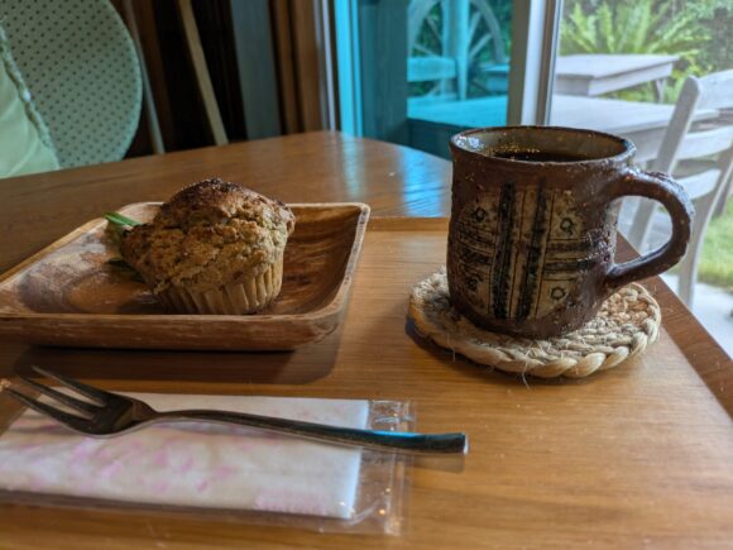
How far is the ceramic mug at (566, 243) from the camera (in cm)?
23.8
